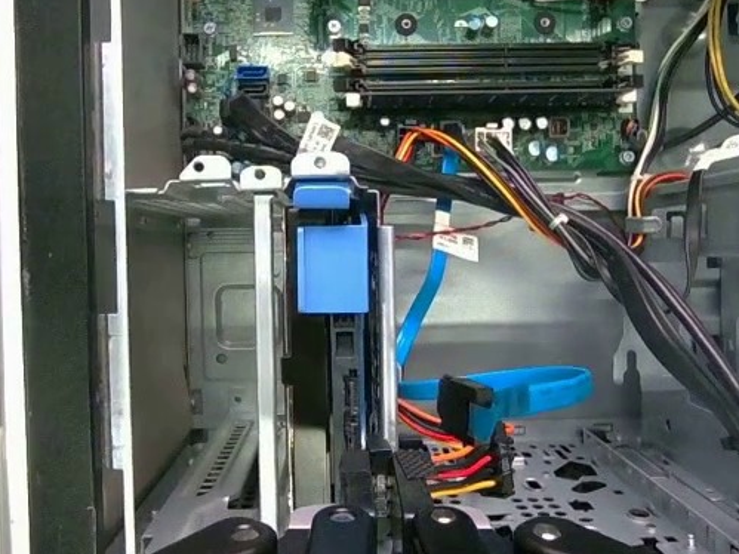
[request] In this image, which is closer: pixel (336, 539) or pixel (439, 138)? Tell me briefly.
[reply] Pixel (336, 539) is the nearer one.
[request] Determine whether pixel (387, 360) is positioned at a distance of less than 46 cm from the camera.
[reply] yes
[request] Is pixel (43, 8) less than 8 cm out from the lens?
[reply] no
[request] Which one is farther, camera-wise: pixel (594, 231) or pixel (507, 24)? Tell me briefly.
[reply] Looks like pixel (507, 24).
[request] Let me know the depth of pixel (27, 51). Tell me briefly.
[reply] Looks like 15.1 cm.
